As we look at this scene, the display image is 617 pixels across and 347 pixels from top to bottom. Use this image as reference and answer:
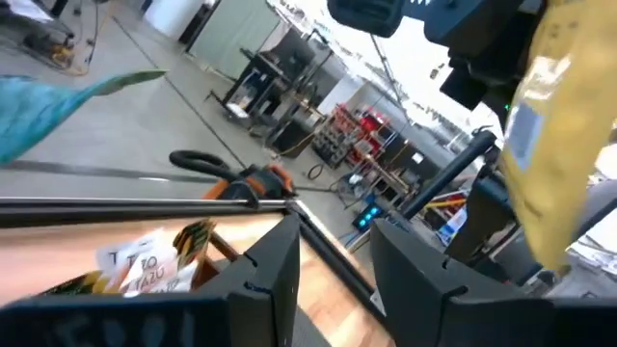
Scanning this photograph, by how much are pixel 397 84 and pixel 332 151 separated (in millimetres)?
1480

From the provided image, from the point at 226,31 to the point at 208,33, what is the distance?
0.286 m

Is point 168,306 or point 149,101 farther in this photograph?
point 149,101

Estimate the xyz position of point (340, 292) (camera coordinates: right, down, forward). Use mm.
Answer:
(61, 239, 643)

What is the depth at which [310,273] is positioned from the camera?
0.618 m

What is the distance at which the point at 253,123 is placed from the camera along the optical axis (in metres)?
4.573

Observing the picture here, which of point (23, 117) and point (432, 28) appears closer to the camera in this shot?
point (23, 117)

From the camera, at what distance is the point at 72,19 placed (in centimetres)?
293.5

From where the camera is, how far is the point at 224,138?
3654 mm

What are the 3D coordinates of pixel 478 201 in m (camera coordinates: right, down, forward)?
(0.265, 0.040, 0.493)

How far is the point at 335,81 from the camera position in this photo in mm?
3948

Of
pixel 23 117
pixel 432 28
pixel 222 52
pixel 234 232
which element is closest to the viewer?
pixel 23 117

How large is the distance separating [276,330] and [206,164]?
189.6cm

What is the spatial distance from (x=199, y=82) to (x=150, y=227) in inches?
194.22

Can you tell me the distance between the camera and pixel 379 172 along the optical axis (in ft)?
15.980

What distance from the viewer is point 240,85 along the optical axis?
14.729 feet

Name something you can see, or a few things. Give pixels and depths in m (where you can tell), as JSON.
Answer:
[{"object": "yellow tea sachet", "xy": [559, 126]}, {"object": "white tea sachet", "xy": [146, 262], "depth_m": 0.265}, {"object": "wooden tray", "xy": [223, 247], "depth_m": 0.380}]

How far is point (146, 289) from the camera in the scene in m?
0.262
